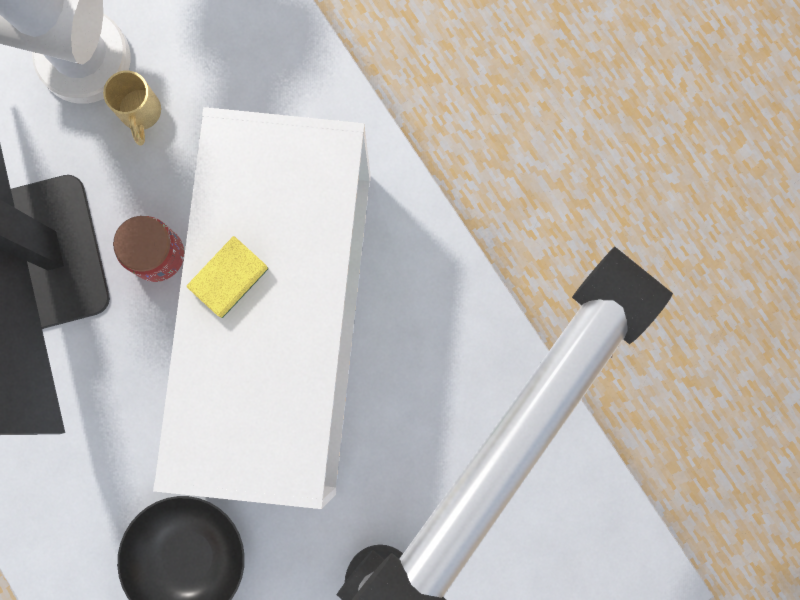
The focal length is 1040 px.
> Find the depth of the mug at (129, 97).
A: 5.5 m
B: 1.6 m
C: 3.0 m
B
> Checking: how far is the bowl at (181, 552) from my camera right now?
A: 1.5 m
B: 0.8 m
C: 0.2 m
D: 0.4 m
A
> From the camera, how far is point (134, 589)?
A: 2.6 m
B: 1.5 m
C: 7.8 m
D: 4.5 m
B
